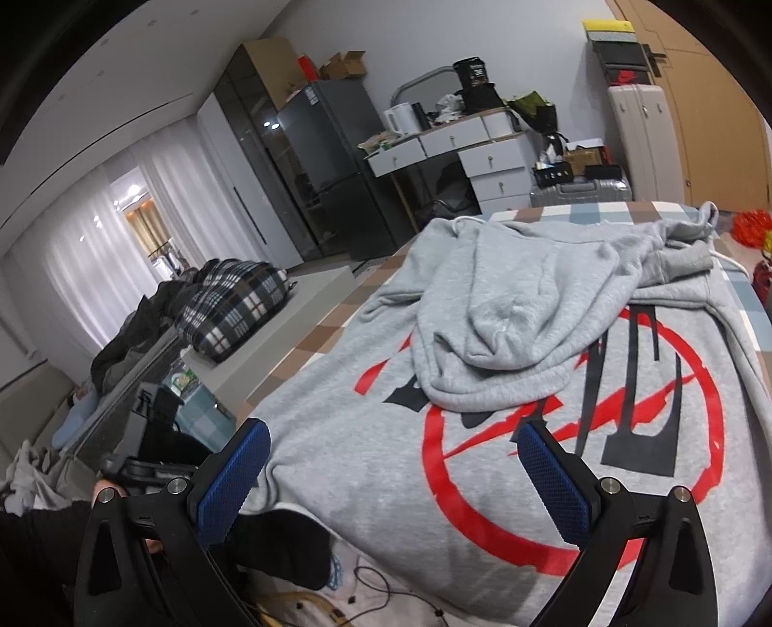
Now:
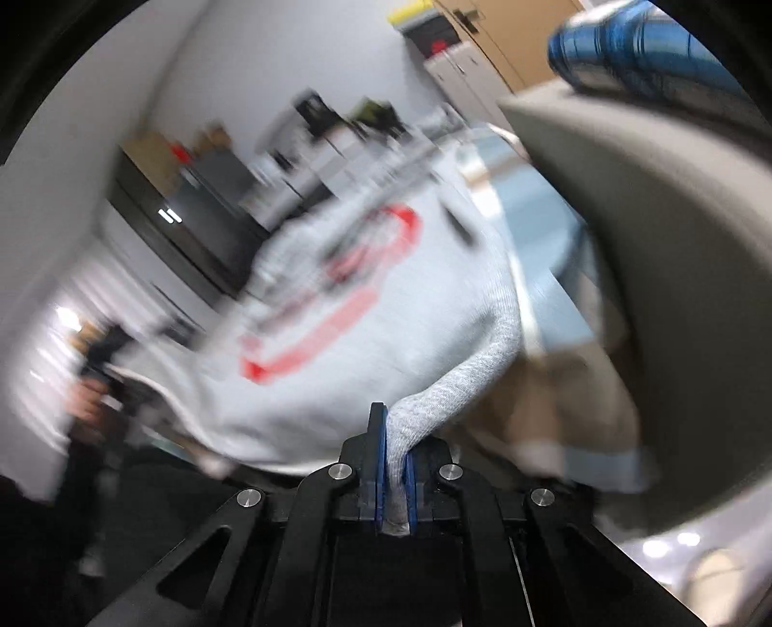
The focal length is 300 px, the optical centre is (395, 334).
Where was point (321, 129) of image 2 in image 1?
[476, 105]
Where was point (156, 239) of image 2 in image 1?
[251, 143]
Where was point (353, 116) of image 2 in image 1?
[514, 105]
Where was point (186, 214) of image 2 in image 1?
[292, 128]
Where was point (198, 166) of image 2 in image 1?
[323, 87]
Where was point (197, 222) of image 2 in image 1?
[301, 139]
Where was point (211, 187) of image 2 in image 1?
[333, 114]
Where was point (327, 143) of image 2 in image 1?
[480, 123]
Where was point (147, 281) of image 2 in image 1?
[229, 181]
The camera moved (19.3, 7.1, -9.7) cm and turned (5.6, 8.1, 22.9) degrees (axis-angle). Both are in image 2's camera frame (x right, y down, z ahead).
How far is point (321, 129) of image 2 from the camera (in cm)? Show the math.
Match in image 1: (476, 105)
Lens distortion: too large to triangulate
Depth ≈ 138.8 cm
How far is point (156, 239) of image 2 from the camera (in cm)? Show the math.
Match in image 1: (251, 143)
Lens distortion: too large to triangulate
Depth ≈ 217.0 cm
